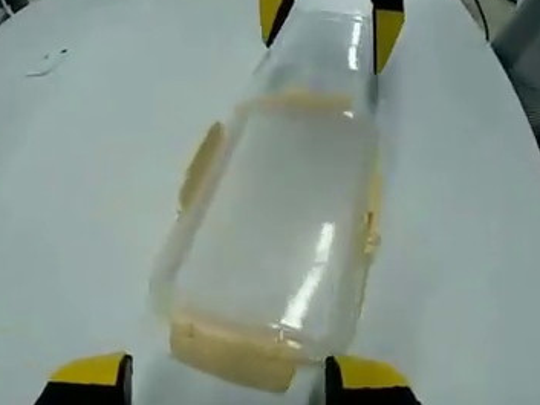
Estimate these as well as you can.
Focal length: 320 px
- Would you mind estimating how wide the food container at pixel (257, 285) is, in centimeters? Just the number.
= 11.3
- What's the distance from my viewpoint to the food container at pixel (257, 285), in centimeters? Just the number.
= 16.6
